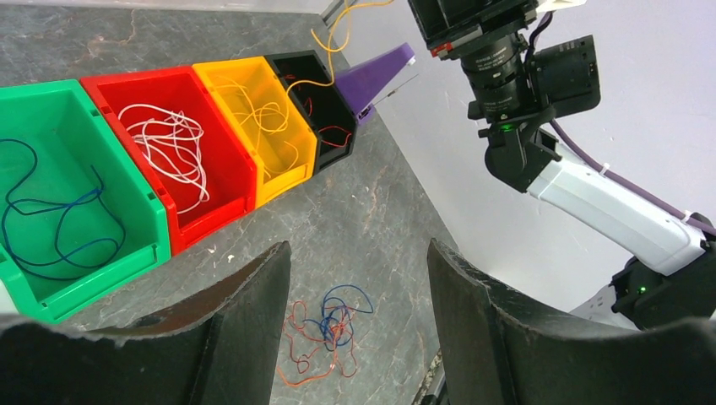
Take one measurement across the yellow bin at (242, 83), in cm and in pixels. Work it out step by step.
True span ≈ 18.3 cm
Opposite edges: (235, 59), (292, 186)
Span in pixels = √((292 - 235)² + (186 - 59)²) = 139 px
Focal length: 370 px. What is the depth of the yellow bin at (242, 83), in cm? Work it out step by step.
Depth = focal length · true span / span in pixels = 370 · 18.3 / 139 = 48.7 cm
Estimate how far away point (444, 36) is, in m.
0.33
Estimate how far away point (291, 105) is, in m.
0.52
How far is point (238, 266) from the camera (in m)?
0.46
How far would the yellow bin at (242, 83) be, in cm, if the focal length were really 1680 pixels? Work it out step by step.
Depth = focal length · true span / span in pixels = 1680 · 18.3 / 139 = 221.2 cm
